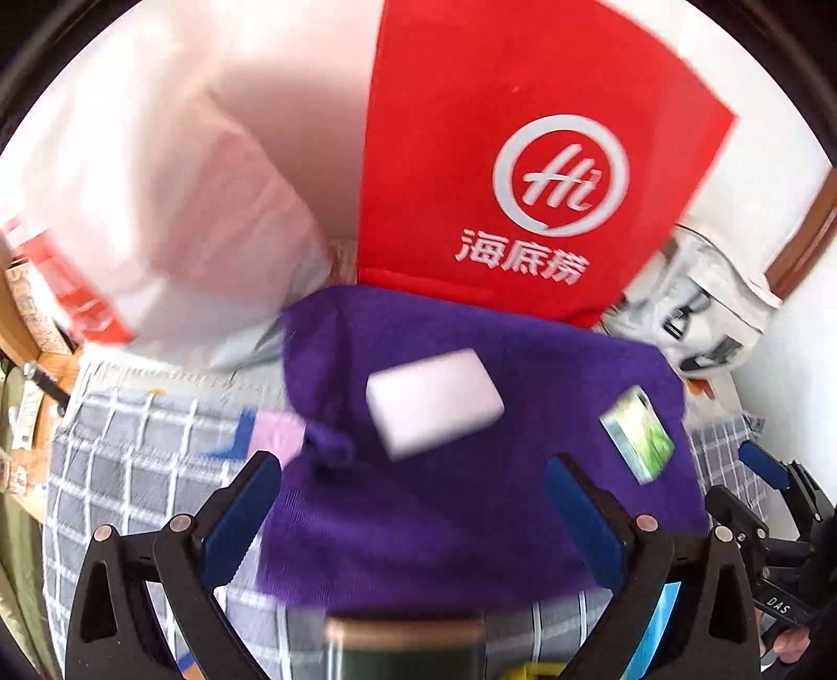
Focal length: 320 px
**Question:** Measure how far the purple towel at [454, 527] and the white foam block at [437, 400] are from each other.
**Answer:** roughly 8.3 cm

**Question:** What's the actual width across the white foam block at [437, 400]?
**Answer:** roughly 5.5 cm

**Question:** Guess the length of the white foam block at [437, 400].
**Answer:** roughly 8.3 cm

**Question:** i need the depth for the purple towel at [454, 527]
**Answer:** roughly 18.4 cm

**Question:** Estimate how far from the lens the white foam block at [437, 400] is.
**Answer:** roughly 20.0 cm

